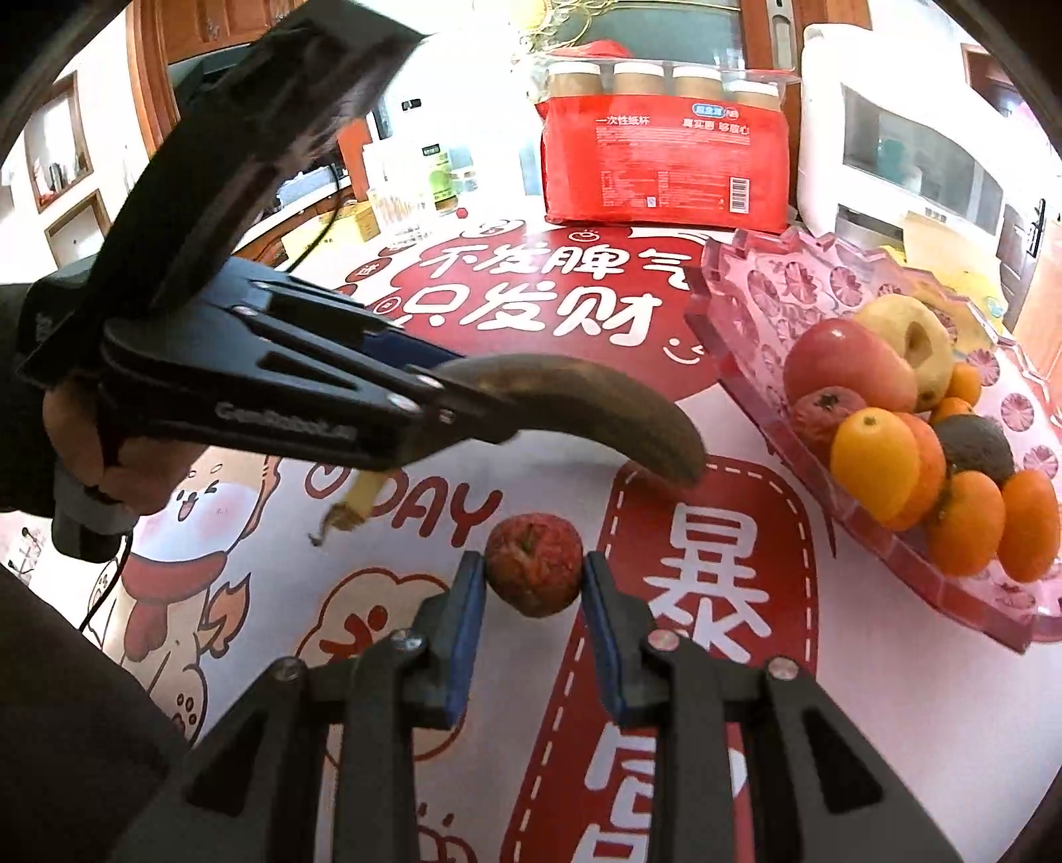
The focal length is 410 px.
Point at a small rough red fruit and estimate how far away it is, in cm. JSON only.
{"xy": [532, 555], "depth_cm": 10.8}
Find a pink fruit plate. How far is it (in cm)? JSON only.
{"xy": [761, 289], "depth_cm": 18.9}
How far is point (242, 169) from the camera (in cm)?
5.3
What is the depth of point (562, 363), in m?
0.159
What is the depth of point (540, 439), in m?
0.200
